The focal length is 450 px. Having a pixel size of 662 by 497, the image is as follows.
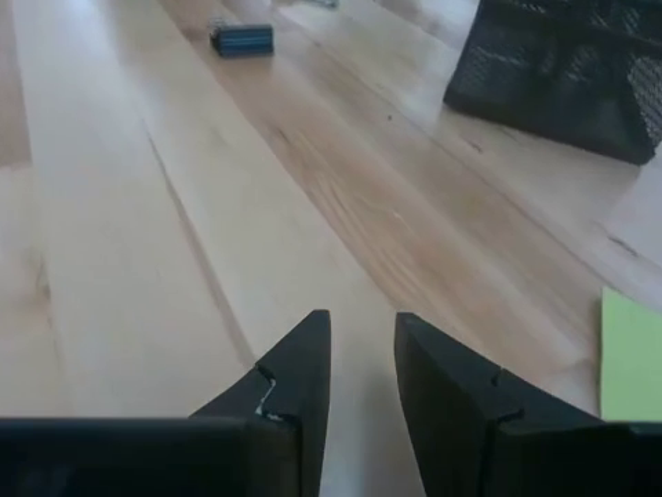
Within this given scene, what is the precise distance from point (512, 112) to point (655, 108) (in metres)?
0.062

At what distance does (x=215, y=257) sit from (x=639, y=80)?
0.671 feet

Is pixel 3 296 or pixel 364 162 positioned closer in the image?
pixel 3 296

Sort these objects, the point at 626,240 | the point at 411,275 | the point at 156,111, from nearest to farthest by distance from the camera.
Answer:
the point at 411,275 < the point at 626,240 < the point at 156,111

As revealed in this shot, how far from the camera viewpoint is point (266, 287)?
13.4cm

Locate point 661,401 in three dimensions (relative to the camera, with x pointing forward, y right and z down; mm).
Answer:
(122, 89, 41)

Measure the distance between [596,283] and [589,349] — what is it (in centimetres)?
3.2

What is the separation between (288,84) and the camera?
0.238 meters

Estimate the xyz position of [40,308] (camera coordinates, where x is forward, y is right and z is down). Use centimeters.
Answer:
(11.8, -7.8, 1.6)

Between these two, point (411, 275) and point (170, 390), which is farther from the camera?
point (411, 275)

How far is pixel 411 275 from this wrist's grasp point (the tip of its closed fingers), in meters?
0.042

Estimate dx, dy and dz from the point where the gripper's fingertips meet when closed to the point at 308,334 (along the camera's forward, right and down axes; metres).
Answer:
(-0.020, -0.013, -0.002)

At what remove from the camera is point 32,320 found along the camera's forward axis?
0.115 metres

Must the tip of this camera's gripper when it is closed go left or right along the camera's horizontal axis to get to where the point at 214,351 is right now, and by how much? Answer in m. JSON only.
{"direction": "left", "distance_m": 0.039}

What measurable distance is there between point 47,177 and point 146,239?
5.0cm

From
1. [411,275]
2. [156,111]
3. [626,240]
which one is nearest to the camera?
[411,275]

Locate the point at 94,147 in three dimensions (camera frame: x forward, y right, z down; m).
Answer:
(0.174, -0.093, -0.040)

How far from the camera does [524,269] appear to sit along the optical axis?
0.156m

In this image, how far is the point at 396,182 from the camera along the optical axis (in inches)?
7.23

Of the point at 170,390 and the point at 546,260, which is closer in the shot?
the point at 170,390

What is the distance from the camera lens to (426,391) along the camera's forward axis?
8.3 centimetres

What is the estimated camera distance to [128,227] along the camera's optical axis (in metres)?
0.145

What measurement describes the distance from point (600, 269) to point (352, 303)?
0.094 m

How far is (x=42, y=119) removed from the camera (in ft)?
0.602

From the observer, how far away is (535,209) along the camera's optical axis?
18.4cm

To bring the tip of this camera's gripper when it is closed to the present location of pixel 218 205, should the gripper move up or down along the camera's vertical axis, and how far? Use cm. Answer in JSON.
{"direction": "up", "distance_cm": 3.4}

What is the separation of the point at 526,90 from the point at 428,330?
179 mm
